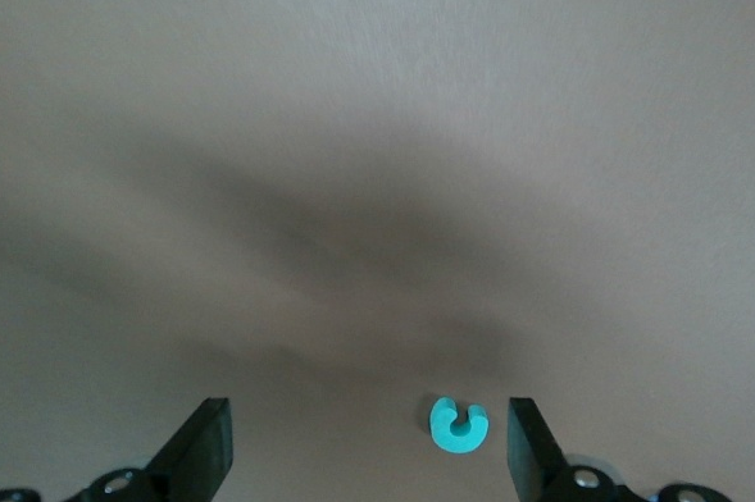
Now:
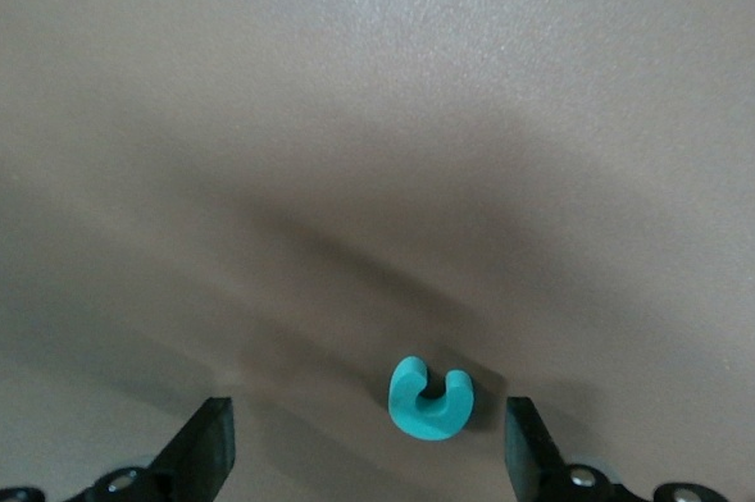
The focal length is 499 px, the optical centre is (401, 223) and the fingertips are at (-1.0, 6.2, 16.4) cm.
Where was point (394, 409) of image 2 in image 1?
[436, 432]
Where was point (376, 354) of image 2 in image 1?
[414, 382]
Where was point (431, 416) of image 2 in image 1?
[463, 437]
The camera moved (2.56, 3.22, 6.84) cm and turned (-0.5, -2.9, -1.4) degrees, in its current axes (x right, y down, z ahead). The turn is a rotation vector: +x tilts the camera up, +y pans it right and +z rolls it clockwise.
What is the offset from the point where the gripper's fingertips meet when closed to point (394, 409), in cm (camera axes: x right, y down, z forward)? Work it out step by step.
Same point in image 1: (436, 432)
Lens distortion: small
Without the rotation = (436, 432) rotated by (0.5, 2.9, 1.4) degrees = (456, 429)
Disparity in x = 456 − 394 = 62 px
Pixels from centre = 456 − 401 = 55 px
Depth = (focal length × move right − pixels from centre × move ahead) / disparity = (499 × 2.56 − 55 × 6.84) / 62 = (1277.44 − 376.2) / 62 = 901.24 / 62 = 14.5 cm
Right of the camera = (x − centre x) × depth / focal length = (394 − 401) × 14.5 / 499 = -0.2 cm
Down from the camera = (y − centre y) × depth / focal length = (409 − 223) × 14.5 / 499 = 5.4 cm
Offset = (right, down, depth) − fingertips = (-0.2, 5.4, 14.5) − (-1.0, 6.2, 16.4) = (0.8, -0.8, -1.9) cm
Would the fingertips close on that exact spot? yes
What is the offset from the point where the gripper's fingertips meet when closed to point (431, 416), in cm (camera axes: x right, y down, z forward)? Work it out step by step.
Same point in image 1: (463, 437)
Lens distortion: small
Without the rotation = (463, 437) rotated by (0.5, 2.9, 1.4) degrees = (483, 435)
Disparity in x = 483 − 431 = 52 px
Pixels from centre = 483 − 401 = 82 px
Depth = (focal length × move right − pixels from centre × move ahead) / disparity = (499 × 2.56 − 82 × 6.84) / 52 = (1277.44 − 560.88) / 52 = 716.56 / 52 = 13.8 cm
Right of the camera = (x − centre x) × depth / focal length = (431 − 401) × 13.8 / 499 = 0.8 cm
Down from the camera = (y − centre y) × depth / focal length = (416 − 223) × 13.8 / 499 = 5.3 cm
Offset = (right, down, depth) − fingertips = (0.8, 5.3, 13.8) − (-1.0, 6.2, 16.4) = (1.8, -0.9, -2.6) cm
Would the fingertips close on that exact spot? maybe
